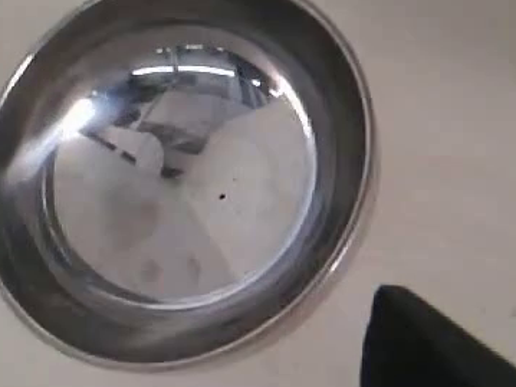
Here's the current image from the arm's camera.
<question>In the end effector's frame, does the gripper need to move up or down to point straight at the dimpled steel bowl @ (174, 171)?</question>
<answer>Down.</answer>
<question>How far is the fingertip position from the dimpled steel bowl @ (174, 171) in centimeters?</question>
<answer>17.9 cm.</answer>
